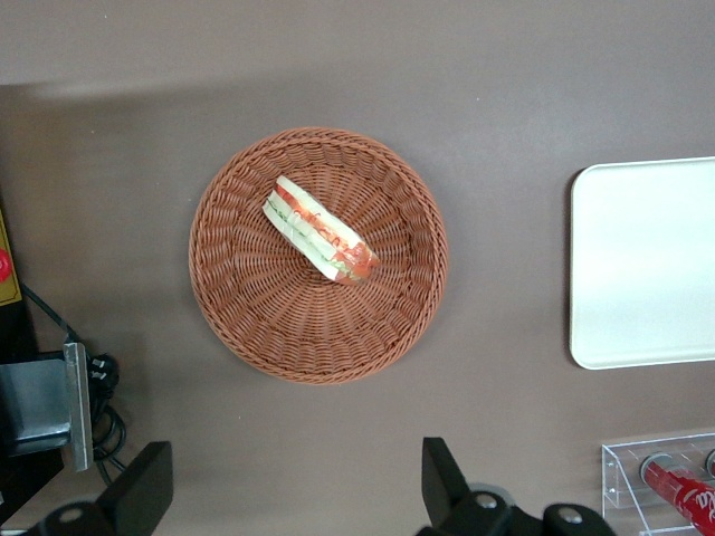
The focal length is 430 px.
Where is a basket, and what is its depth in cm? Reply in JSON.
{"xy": [247, 314], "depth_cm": 53.3}
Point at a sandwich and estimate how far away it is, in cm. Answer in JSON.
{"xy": [322, 233], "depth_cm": 43.3}
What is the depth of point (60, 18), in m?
0.494
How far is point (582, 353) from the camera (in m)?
0.572
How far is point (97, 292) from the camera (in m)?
0.543
